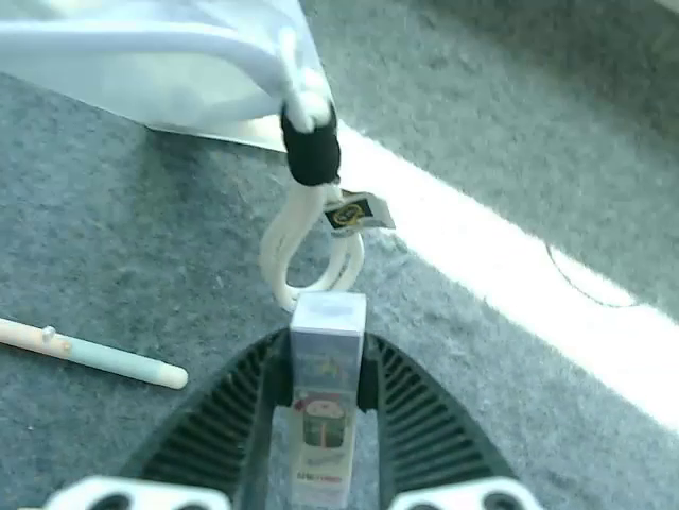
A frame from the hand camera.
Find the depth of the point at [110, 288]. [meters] 0.276 meters
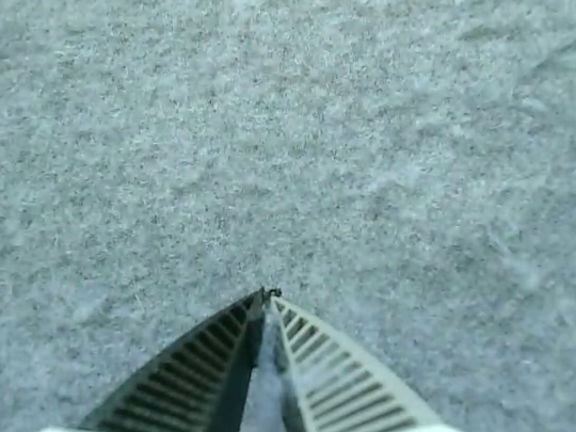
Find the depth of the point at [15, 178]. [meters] 0.172 meters
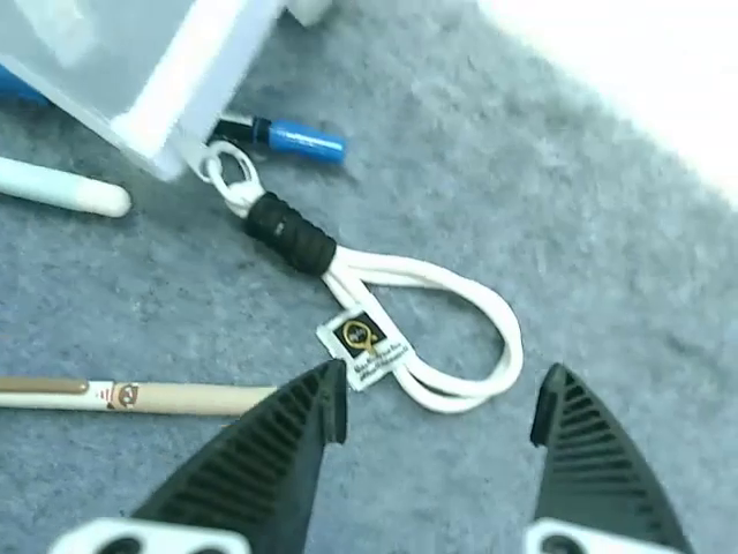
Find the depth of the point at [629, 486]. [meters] 0.085 meters
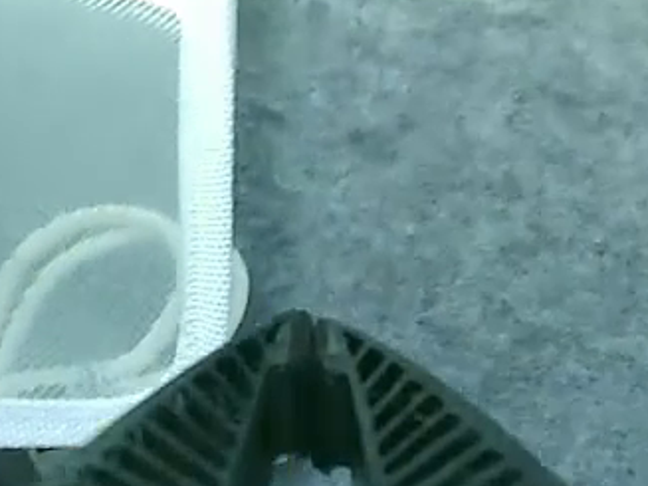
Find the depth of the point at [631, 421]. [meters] 0.220 meters
